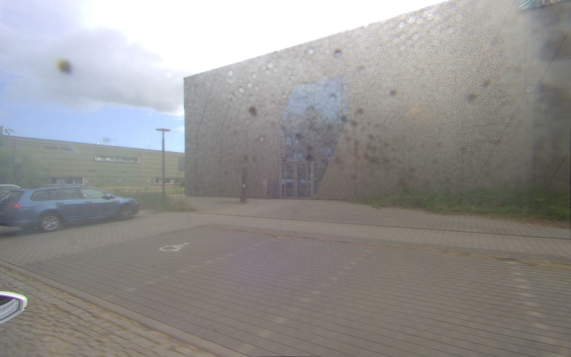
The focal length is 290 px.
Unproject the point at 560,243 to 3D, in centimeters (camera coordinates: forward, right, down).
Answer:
(671, 632, 131)

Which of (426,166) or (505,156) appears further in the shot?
(426,166)

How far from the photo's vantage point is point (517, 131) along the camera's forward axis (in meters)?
13.3

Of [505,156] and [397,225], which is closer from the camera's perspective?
[397,225]

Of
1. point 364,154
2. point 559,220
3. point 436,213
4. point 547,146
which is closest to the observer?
point 559,220

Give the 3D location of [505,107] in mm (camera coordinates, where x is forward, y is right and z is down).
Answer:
(13599, 10223, -3438)

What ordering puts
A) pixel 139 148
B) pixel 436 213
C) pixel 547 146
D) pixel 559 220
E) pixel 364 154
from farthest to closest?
pixel 139 148
pixel 364 154
pixel 547 146
pixel 436 213
pixel 559 220

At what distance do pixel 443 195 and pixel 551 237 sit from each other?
229 inches

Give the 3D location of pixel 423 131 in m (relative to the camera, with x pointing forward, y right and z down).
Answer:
(15.42, 7.27, -2.65)

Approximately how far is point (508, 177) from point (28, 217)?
18.9m

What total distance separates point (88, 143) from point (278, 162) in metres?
65.8

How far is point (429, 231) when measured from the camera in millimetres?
8367

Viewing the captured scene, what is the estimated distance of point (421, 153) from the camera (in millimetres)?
15473

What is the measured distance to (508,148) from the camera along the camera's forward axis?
13.5 meters

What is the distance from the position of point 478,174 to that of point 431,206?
149 inches

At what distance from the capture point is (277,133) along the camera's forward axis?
800 inches

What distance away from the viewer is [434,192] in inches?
581

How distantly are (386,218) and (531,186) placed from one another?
577 cm

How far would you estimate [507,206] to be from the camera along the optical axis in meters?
10.9

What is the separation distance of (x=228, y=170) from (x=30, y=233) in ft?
46.3

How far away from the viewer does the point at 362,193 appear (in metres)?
17.0

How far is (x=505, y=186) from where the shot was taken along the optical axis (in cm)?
1358

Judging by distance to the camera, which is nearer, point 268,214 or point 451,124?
point 268,214
